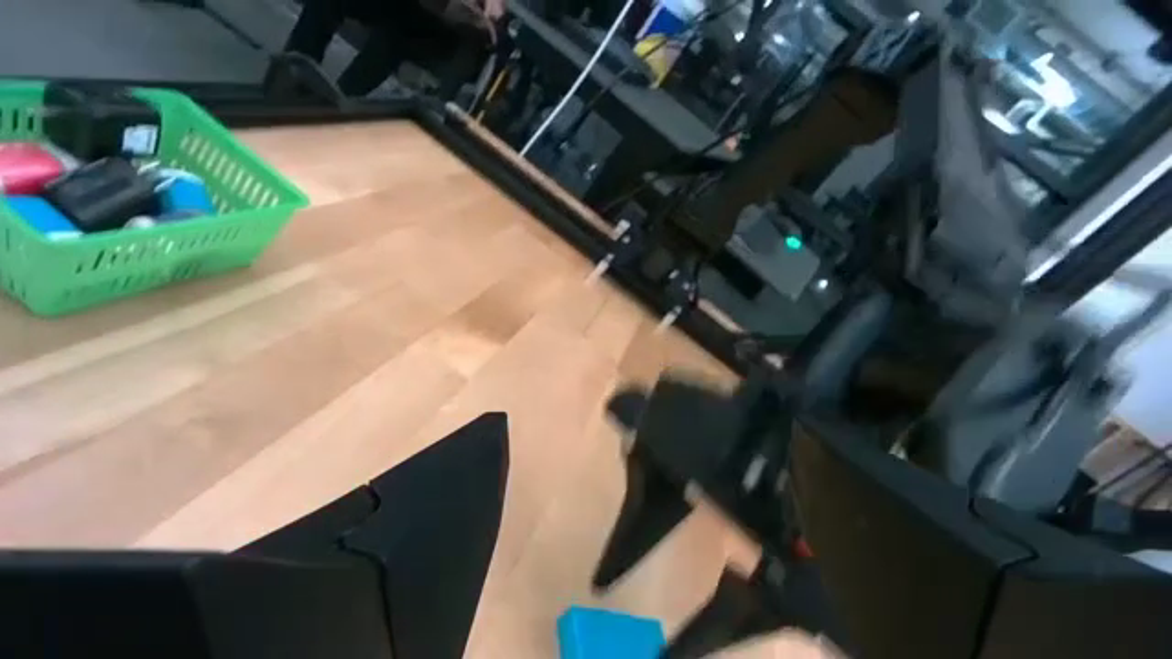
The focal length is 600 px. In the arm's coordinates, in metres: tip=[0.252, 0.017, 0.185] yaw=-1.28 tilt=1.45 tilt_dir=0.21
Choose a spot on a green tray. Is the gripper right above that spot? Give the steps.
Green tray: at (63, 275)
Going straight down, the gripper lands: below the picture
Offset right in the picture: about -0.179 m
Offset up in the picture: about 0.149 m
Picture right, in the arm's axes = (cos(yaw), sin(yaw)) = (cos(-1.28), sin(-1.28)) = (0.287, -0.958)
Picture up, in the arm's axes = (-sin(yaw), cos(yaw)) = (0.958, 0.287)
Move = offset right * picture right + offset up * picture up = -0.179 * (0.287, -0.958) + 0.149 * (0.958, 0.287) = (0.091, 0.214) m
Goal = tip + move = (0.252, 0.017) + (0.091, 0.214) = (0.343, 0.231) m
Length of the move = sqrt(0.091^2 + 0.214^2) = 0.233 m
Lined up (within 0.02 m)? 0.233 >= 0.02, so no
